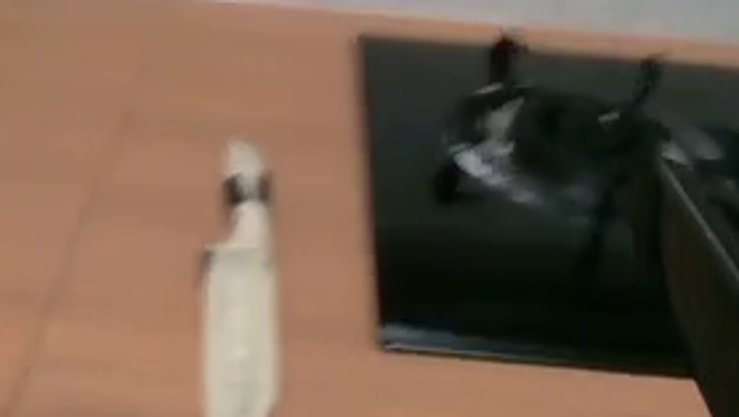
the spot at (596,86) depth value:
78.1 centimeters.
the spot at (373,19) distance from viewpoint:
85.0 centimeters.
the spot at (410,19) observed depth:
87.1 centimeters.
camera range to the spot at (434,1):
89.9 centimeters.
